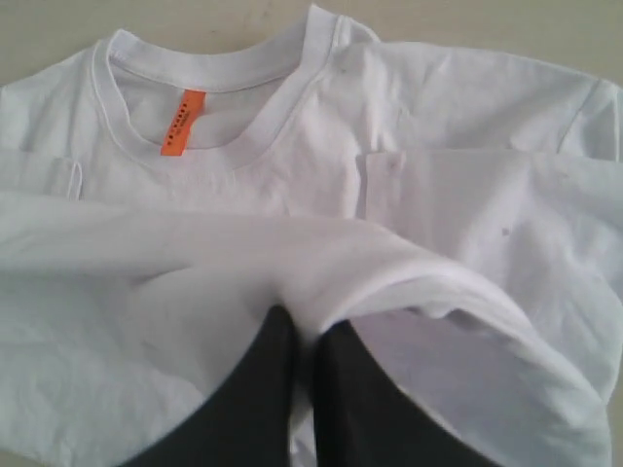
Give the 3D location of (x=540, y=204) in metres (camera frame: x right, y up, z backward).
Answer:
(0.102, 0.004, -0.214)

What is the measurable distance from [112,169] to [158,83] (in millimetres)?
69

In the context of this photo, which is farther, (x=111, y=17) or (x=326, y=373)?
(x=111, y=17)

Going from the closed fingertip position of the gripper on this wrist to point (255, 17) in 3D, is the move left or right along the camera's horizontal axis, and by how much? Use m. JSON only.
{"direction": "left", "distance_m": 0.035}

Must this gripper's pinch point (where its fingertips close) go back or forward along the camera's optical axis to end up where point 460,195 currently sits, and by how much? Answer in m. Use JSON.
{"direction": "forward", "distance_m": 0.113}

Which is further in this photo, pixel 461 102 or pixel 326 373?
pixel 461 102

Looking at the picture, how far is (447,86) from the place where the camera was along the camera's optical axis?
25.4 centimetres

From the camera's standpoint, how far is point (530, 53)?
24.8cm

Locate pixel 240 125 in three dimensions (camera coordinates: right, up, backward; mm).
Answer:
(-44, 57, -308)

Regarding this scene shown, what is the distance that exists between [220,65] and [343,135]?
107mm

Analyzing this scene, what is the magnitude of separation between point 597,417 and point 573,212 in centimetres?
8.5

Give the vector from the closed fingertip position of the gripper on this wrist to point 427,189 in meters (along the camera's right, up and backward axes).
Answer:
(0.060, 0.044, -0.123)

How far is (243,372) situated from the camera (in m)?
0.09

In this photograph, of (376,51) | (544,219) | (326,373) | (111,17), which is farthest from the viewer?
(111,17)

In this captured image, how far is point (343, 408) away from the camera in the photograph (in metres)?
0.07

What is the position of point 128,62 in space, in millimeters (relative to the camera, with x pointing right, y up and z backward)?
(-132, 109, -352)

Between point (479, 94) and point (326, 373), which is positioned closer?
point (326, 373)

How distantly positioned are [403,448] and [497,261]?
17.6cm

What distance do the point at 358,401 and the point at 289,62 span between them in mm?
260

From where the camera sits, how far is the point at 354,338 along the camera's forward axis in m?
0.10

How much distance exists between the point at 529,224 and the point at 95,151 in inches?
11.26

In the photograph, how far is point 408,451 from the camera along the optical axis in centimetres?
6.2

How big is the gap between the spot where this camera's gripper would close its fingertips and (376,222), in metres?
0.14

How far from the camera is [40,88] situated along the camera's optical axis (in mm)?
368

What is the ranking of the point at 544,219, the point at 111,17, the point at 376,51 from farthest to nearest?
the point at 111,17
the point at 376,51
the point at 544,219

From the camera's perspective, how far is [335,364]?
0.09 metres

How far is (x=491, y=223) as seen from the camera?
225mm
